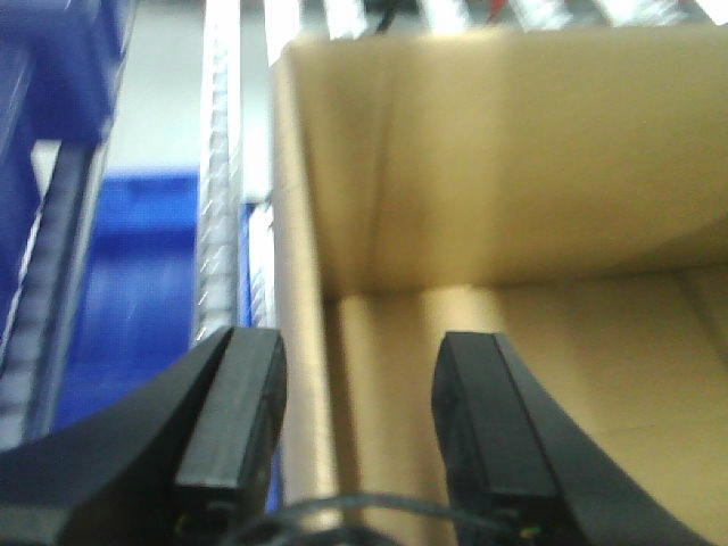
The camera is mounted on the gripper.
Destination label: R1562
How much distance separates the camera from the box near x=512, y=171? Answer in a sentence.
The z-distance from the camera to the box near x=512, y=171 is 33.3 centimetres.

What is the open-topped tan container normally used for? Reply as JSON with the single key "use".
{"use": "holding, storing or shipping items"}

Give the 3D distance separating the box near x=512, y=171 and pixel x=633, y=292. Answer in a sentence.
The box near x=512, y=171 and pixel x=633, y=292 are 18.4 centimetres apart.

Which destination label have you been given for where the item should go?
The item should go to the place labelled R1562.

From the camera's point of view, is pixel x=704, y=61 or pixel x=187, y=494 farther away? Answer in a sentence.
Comparing pixel x=187, y=494 with pixel x=704, y=61, the object at greater depth is pixel x=704, y=61.

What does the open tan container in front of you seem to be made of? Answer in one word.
Cardboard

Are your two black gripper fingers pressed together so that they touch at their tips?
No, there is a clear gap between the fingertips.

